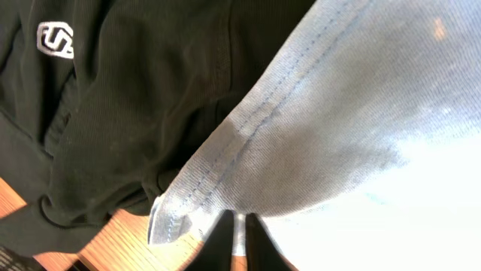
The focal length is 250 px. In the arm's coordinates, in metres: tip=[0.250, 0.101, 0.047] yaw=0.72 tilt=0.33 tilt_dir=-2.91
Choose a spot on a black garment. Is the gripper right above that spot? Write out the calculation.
Black garment: at (113, 112)
Going straight down, the gripper lands at: (252, 195)
Error right in the picture ≈ -0.083 m
Error up in the picture ≈ 0.031 m
Picture right, in the arm's axes = (cos(yaw), sin(yaw)) = (cos(0.72), sin(0.72)) = (0.752, 0.659)
Picture up, in the arm's axes = (-sin(yaw), cos(yaw)) = (-0.659, 0.752)
Move = error right · picture right + error up · picture up = -0.083 · (0.752, 0.659) + 0.031 · (-0.659, 0.752) = (-0.083, -0.031) m
Goal = tip + move = (0.250, 0.101) + (-0.083, -0.031) = (0.167, 0.070) m
Distance to move = √((-0.083)² + (-0.031)²) = 0.089 m
Lined up (within 0.02 m)? 0.089 ≥ 0.02, so no
